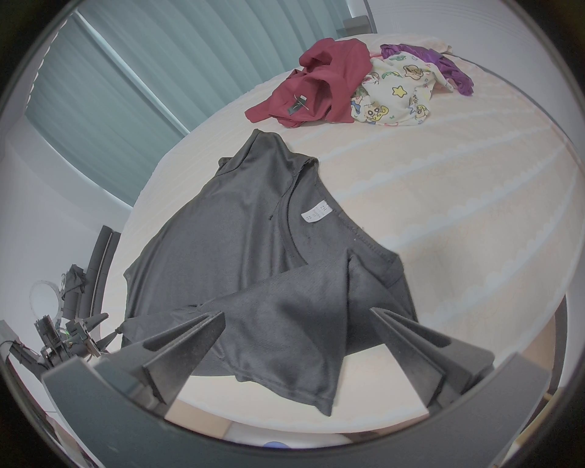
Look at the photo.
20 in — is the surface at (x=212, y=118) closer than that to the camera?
No.
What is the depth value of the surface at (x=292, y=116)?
261 mm.
